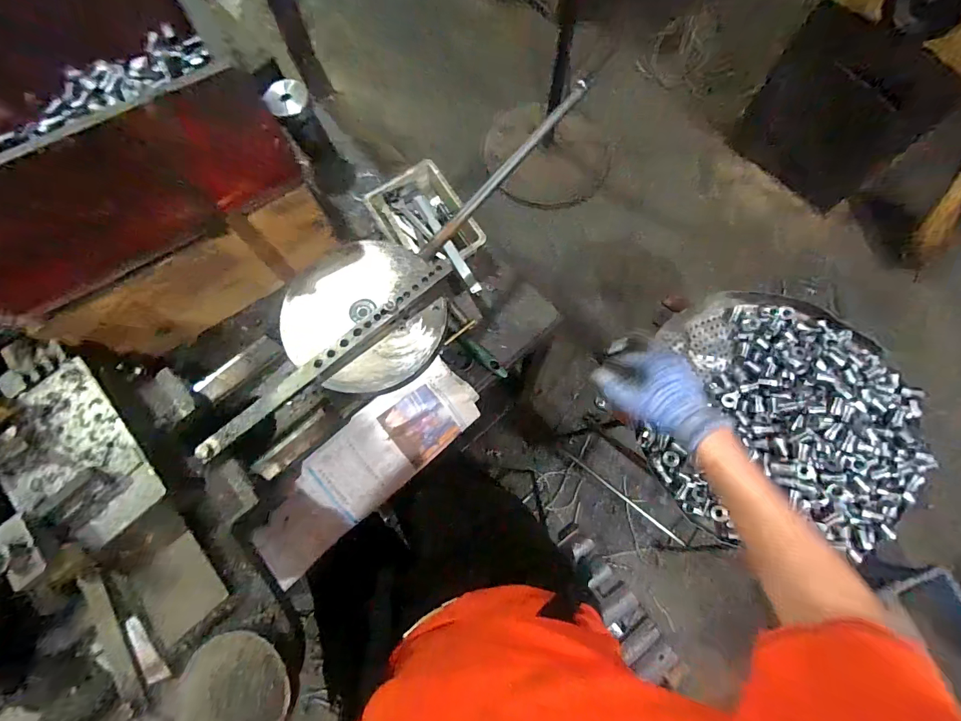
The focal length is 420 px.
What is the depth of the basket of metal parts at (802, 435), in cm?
59.5
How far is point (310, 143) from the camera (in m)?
0.651
